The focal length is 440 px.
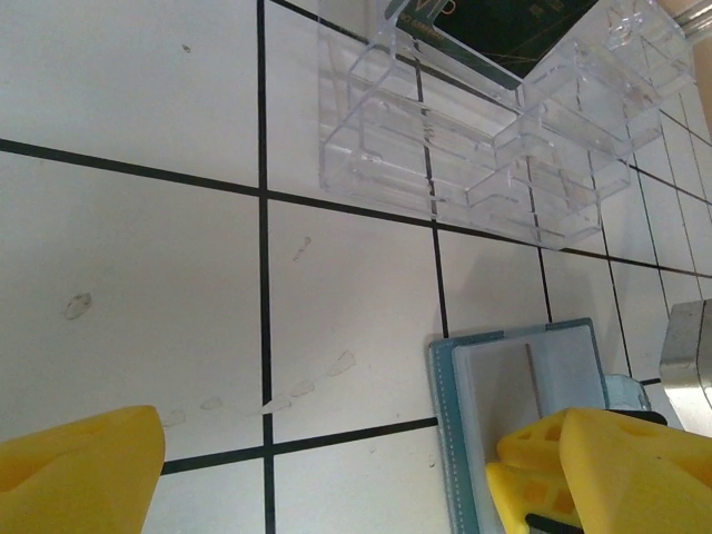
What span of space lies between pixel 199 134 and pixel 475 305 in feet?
0.540

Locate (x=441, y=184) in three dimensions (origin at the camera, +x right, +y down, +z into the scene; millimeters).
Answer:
(49, -48, 248)

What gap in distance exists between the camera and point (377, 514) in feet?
0.592

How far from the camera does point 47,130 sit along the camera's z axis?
140 mm

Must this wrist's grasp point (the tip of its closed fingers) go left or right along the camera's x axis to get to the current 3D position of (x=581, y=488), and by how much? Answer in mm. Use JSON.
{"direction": "right", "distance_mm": 44}

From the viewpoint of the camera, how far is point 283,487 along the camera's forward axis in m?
0.160

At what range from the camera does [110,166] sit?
14.9cm

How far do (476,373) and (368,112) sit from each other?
0.143m

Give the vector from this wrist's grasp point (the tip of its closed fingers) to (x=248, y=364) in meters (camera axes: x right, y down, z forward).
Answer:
(-0.040, 0.001, 0.069)

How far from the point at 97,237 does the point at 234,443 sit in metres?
0.083

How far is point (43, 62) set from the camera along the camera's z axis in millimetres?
144

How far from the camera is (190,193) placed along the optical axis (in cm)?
16.4

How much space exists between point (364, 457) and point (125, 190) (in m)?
0.138

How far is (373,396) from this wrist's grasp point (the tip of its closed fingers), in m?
0.100

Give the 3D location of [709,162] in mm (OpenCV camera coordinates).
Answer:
(486, -146, 595)

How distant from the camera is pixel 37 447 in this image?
72mm

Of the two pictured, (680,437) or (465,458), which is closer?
(680,437)

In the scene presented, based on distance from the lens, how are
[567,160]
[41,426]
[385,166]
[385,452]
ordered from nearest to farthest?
[41,426] < [385,452] < [385,166] < [567,160]

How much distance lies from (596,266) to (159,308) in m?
0.318

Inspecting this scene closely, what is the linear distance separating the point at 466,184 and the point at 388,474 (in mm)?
166

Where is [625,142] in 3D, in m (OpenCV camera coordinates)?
(0.256, -0.119, 0.410)

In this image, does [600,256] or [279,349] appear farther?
[600,256]

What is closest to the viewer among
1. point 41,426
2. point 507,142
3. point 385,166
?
point 41,426

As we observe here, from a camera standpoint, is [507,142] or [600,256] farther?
[600,256]

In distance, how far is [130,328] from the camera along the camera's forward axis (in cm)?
14.2

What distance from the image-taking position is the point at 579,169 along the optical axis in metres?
0.350

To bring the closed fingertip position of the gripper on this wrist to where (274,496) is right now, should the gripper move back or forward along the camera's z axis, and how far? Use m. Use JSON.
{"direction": "forward", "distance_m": 0.064}
